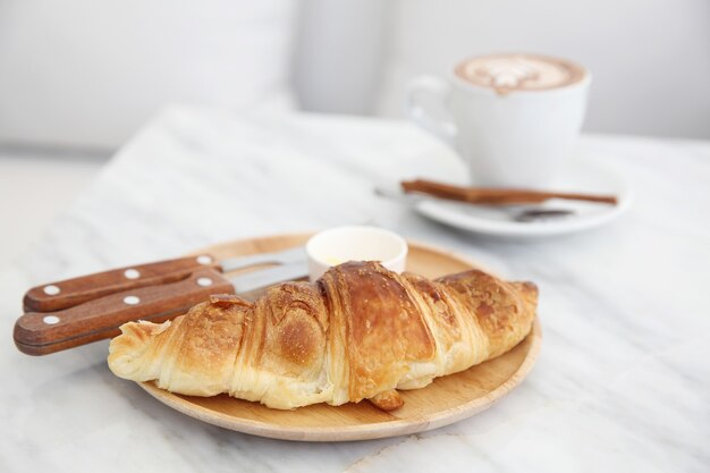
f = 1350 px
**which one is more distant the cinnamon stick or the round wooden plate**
the cinnamon stick

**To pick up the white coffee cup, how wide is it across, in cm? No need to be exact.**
10 cm

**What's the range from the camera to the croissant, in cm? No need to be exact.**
60 cm

